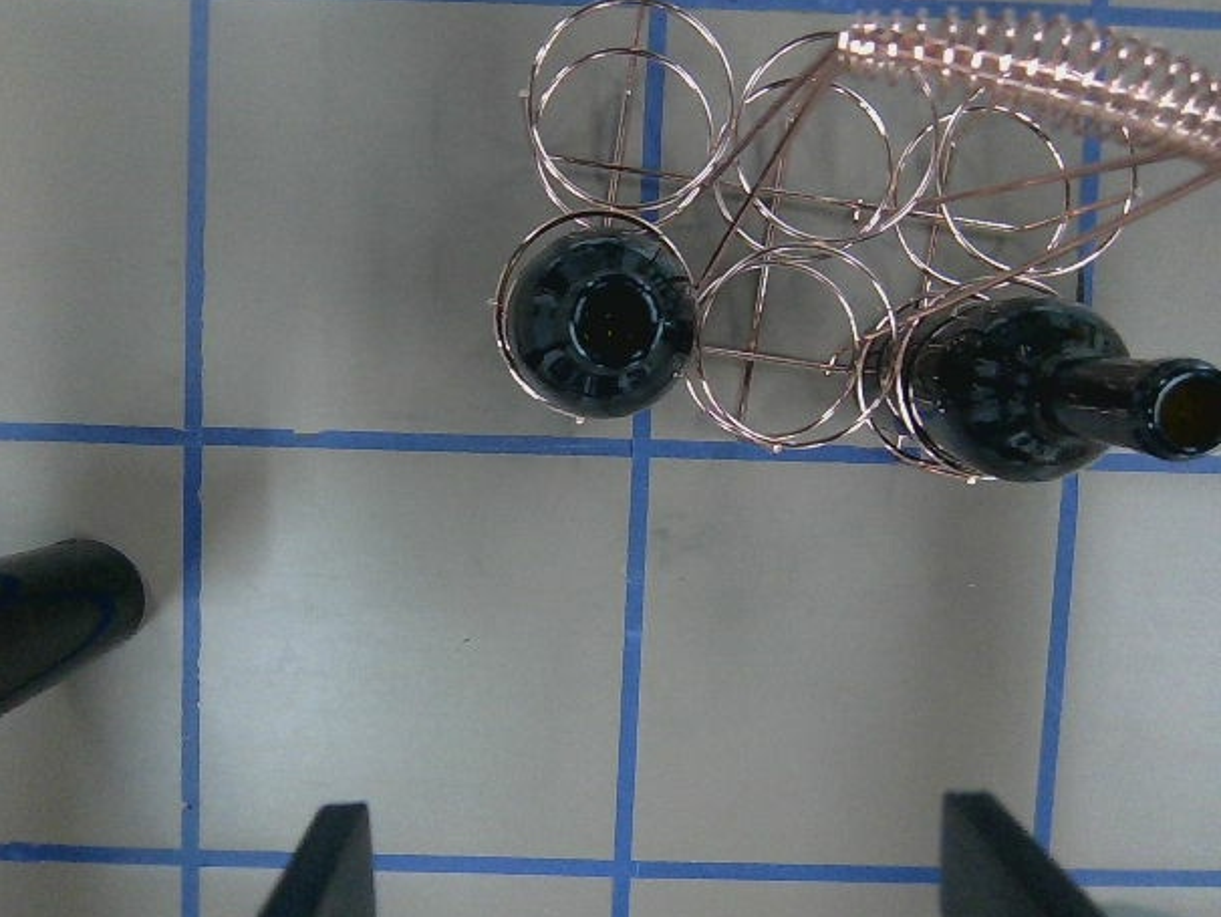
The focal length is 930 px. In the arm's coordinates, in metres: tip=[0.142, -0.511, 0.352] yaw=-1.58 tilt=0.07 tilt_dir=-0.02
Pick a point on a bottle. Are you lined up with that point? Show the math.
Bottle: at (1022, 387)
Spot straight below the gripper: (605, 562)
Gap right in the picture: about 0.147 m
Gap up in the picture: about 0.082 m
Picture right, in the arm's axes = (cos(yaw), sin(yaw)) = (cos(-1.58), sin(-1.58)) = (-0.009, -1.000)
Picture up, in the arm's axes = (-sin(yaw), cos(yaw)) = (1.000, -0.009)
Move = gap right * picture right + gap up * picture up = 0.147 * (-0.009, -1.000) + 0.082 * (1.000, -0.009) = (0.081, -0.148) m
New position = tip + move = (0.142, -0.511) + (0.081, -0.148) = (0.223, -0.659) m
Length of the move = sqrt(0.081^2 + (-0.148)^2) = 0.169 m
Lined up (within 0.02 m)? 0.169 >= 0.02, so no
